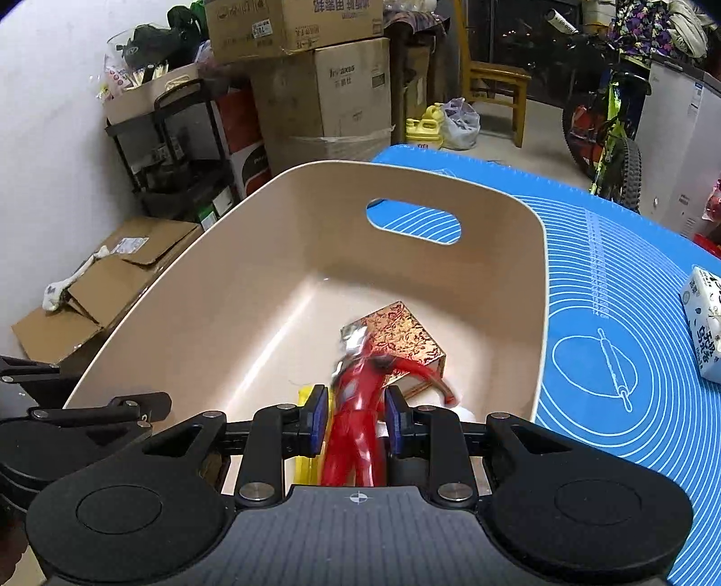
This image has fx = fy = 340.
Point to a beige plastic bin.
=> [189, 289]
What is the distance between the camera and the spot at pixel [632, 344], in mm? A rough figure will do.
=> 256 mm.
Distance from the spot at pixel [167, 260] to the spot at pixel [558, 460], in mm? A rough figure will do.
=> 902 mm.
